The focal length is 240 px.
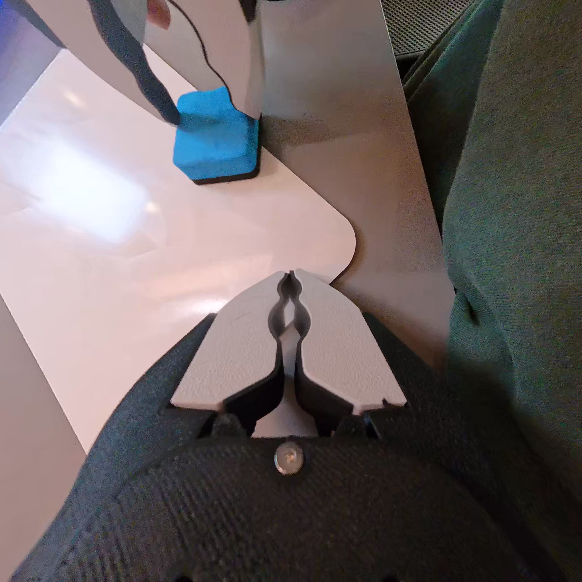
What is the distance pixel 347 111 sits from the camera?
0.503ft

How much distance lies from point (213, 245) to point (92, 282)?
0.336 ft

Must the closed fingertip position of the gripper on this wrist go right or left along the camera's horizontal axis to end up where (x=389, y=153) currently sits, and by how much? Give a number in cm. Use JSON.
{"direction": "right", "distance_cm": 5.9}

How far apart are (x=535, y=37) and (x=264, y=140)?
0.429 ft

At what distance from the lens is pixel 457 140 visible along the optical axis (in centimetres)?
12.7

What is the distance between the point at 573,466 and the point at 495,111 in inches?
5.08

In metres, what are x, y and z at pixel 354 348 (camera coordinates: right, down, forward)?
(0.021, 0.019, 0.081)

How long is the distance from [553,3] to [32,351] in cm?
32.7

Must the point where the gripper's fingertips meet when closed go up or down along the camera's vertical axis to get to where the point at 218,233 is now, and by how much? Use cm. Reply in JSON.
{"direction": "up", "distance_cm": 3.0}

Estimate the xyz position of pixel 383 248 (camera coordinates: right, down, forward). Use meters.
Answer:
(0.053, -0.024, 0.139)

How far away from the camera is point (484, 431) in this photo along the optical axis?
0.109 metres

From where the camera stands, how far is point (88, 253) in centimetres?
18.8

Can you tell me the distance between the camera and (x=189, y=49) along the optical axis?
0.615 feet

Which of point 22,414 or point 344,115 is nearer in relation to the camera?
point 344,115

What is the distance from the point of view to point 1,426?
18.9 centimetres

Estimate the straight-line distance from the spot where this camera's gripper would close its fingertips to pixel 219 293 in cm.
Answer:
5.0

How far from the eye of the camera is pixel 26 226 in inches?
8.13

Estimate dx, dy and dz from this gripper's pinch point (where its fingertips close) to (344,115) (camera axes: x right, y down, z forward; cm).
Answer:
(3.4, -10.2, 0.9)

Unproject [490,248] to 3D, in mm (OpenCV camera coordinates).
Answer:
(80, -17, 97)

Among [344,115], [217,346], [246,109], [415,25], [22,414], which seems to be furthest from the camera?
[415,25]

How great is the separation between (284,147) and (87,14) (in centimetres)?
10.0

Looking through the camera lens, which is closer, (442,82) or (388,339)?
(388,339)

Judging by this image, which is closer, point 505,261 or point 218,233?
point 505,261

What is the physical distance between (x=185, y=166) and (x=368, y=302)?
0.452 feet

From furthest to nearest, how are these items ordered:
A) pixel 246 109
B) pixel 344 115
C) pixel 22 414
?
pixel 22 414
pixel 344 115
pixel 246 109

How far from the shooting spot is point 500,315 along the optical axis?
95mm

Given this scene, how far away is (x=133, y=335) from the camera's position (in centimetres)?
17.0
